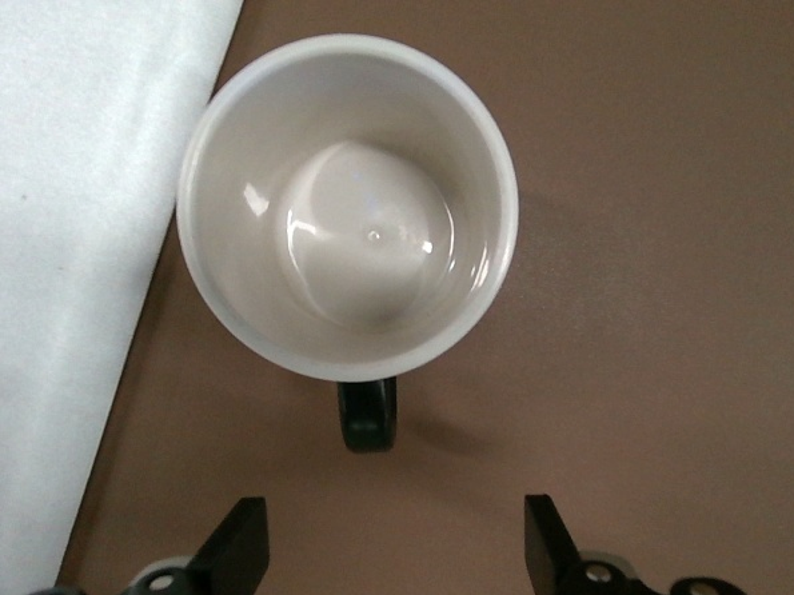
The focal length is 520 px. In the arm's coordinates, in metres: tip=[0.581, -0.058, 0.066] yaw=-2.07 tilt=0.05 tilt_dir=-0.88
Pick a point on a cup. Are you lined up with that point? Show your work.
Cup: pixel (348, 199)
Where the gripper would land: (402, 442)
Gap right in the image: about -0.021 m
Gap up in the image: about 0.109 m
Image right, in the arm's axes = (cos(yaw), sin(yaw)) = (cos(-2.07), sin(-2.07)) = (-0.479, -0.878)
Image up, in the arm's axes = (-sin(yaw), cos(yaw)) = (0.878, -0.479)
Move = gap right * image right + gap up * image up = -0.021 * (-0.479, -0.878) + 0.109 * (0.878, -0.479) = (0.106, -0.034) m
Goal = tip + move = (0.581, -0.058) + (0.106, -0.034) = (0.687, -0.092) m
Length of the move = sqrt(0.106^2 + (-0.034)^2) = 0.111 m
Lined up (within 0.02 m)? 0.111 >= 0.02, so no
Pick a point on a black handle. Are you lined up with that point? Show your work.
Black handle: pixel (366, 403)
Where the gripper would land: (402, 442)
Gap right in the image: about -0.011 m
Gap up in the image: about 0.030 m
Image right, in the arm's axes = (cos(yaw), sin(yaw)) = (cos(-2.07), sin(-2.07)) = (-0.479, -0.878)
Image up, in the arm's axes = (-sin(yaw), cos(yaw)) = (0.878, -0.479)
Move = gap right * image right + gap up * image up = -0.011 * (-0.479, -0.878) + 0.030 * (0.878, -0.479) = (0.032, -0.005) m
Goal = tip + move = (0.581, -0.058) + (0.032, -0.005) = (0.613, -0.063) m
Length of the move = sqrt(0.032^2 + (-0.005)^2) = 0.032 m
Lined up (within 0.02 m)? 0.032 >= 0.02, so no
